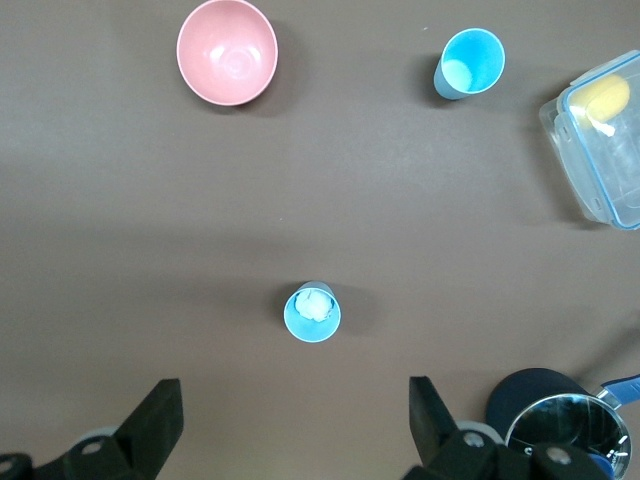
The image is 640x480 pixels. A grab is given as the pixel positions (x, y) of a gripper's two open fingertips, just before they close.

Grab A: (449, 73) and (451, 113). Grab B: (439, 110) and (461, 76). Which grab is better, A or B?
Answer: B

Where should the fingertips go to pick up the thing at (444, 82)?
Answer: [[433, 101], [455, 75]]

